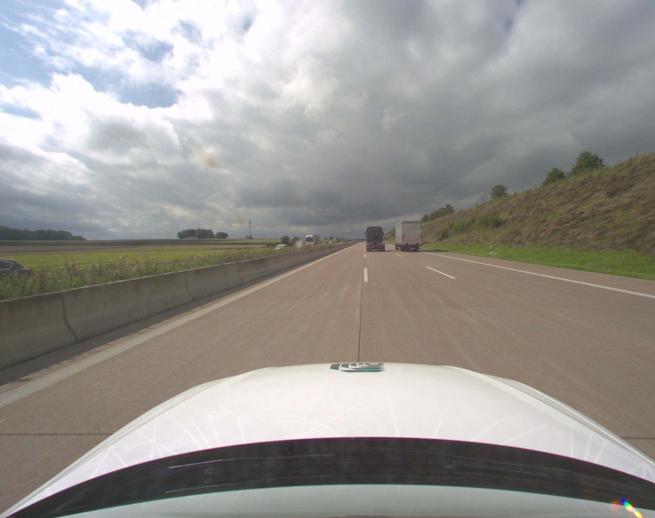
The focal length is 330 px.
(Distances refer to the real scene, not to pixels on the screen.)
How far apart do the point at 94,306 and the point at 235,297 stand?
3.62 meters

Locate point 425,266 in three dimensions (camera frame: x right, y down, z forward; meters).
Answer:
(5.51, 0.42, 17.96)

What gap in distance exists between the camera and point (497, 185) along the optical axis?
7289cm

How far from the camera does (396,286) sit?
10.8 metres

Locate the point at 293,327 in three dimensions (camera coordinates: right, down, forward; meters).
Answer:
(-0.57, 1.19, 5.95)

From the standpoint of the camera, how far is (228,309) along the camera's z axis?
774 centimetres

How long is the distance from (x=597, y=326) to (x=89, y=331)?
28.0 ft

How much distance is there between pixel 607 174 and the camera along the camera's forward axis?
31.7m

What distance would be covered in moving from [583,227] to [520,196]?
3071 centimetres

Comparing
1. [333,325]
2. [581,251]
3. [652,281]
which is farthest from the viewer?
[581,251]

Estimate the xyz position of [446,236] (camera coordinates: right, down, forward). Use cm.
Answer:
(2368, -449, 6286)

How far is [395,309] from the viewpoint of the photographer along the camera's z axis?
7.15 m

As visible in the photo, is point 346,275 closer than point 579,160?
Yes

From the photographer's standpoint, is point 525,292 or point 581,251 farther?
point 581,251

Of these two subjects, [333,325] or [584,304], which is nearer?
[333,325]

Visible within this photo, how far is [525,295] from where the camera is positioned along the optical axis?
8347 millimetres

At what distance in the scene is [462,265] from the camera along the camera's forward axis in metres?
18.4

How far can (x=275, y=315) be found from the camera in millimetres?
6987

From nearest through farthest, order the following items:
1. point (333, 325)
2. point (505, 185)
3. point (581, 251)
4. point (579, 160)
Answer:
1. point (333, 325)
2. point (581, 251)
3. point (579, 160)
4. point (505, 185)

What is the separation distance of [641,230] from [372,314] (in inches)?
848

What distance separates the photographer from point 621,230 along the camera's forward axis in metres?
20.1

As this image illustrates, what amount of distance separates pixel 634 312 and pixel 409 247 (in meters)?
34.7

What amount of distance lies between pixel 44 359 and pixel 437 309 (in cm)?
654
